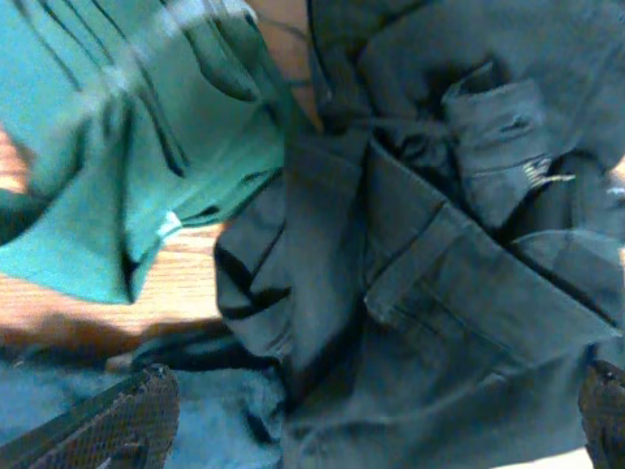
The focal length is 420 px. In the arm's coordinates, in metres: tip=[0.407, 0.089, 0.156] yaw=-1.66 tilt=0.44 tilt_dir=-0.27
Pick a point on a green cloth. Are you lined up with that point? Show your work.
Green cloth: pixel (134, 89)
Going straight down, the gripper lands at: (348, 297)
Error right in the picture ≈ -0.101 m
Error up in the picture ≈ 0.097 m
Picture right, in the arm's axes = (cos(yaw), sin(yaw)) = (cos(-1.66), sin(-1.66)) = (-0.089, -0.996)
Picture up, in the arm's axes = (-sin(yaw), cos(yaw)) = (0.996, -0.089)
Move = error right * picture right + error up * picture up = -0.101 * (-0.089, -0.996) + 0.097 * (0.996, -0.089) = (0.106, 0.092) m
Goal = tip + move = (0.407, 0.089) + (0.106, 0.092) = (0.513, 0.181) m
Length of the move = sqrt(0.106^2 + 0.092^2) = 0.140 m
Lined up (within 0.02 m)? 0.140 >= 0.02, so no
